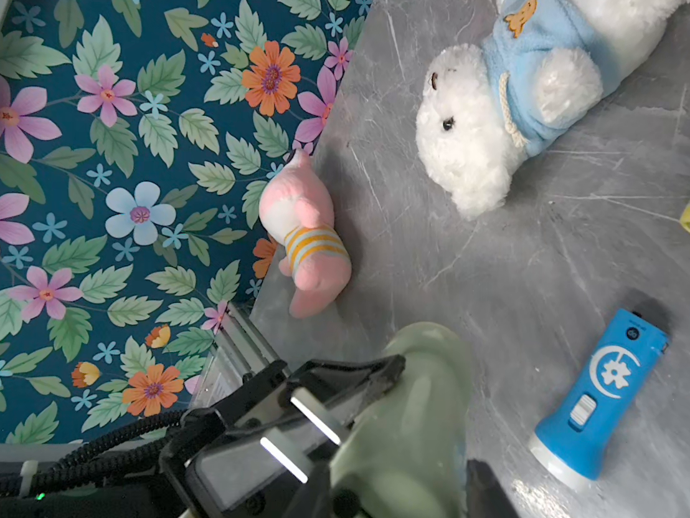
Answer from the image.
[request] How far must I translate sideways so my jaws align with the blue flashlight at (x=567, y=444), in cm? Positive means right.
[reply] 11.6
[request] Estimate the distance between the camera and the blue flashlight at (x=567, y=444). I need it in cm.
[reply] 28.0
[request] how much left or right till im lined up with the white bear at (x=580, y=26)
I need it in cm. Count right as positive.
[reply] 12.7
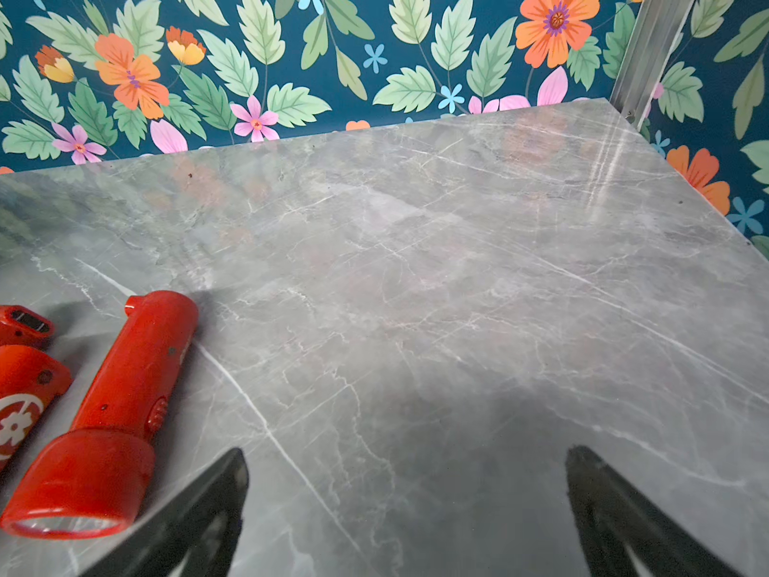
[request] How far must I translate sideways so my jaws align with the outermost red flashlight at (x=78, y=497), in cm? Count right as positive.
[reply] -13.8
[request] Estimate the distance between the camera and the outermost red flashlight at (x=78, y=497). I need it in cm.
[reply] 13.8
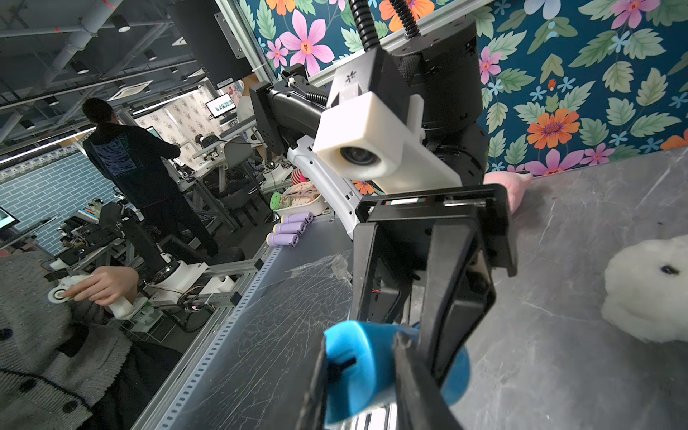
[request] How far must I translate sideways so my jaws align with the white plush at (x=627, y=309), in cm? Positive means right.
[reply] 31.1
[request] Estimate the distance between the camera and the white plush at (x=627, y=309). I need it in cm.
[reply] 27.7
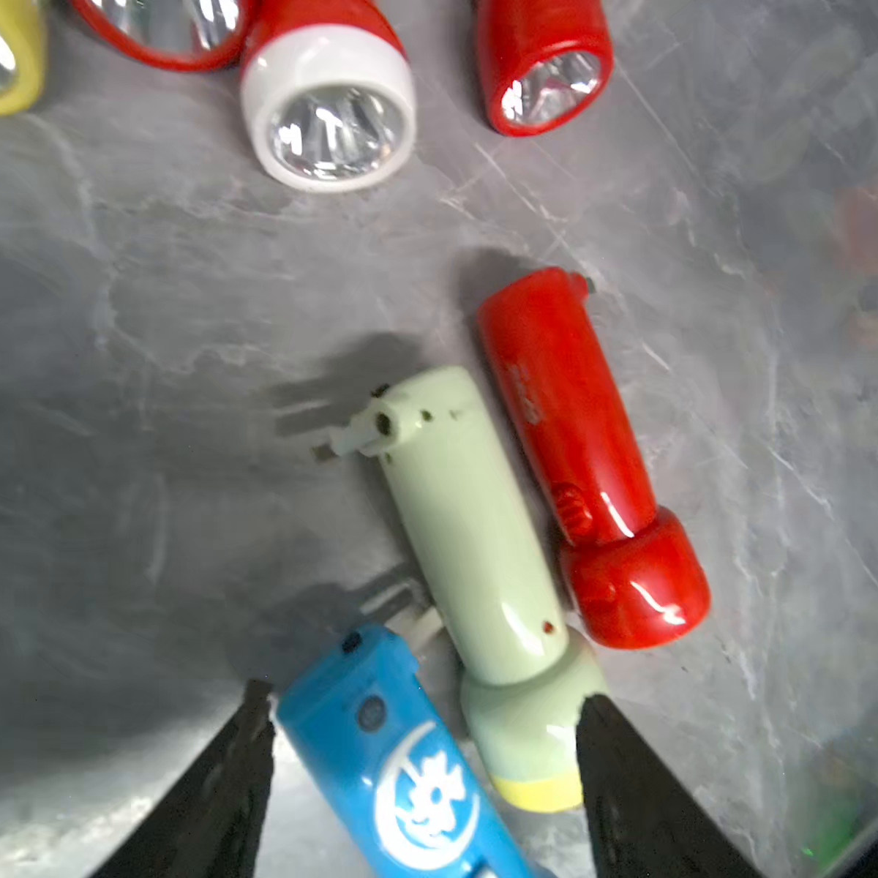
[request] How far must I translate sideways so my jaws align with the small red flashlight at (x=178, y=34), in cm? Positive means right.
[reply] -7.1
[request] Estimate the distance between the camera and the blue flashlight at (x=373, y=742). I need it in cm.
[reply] 12.4
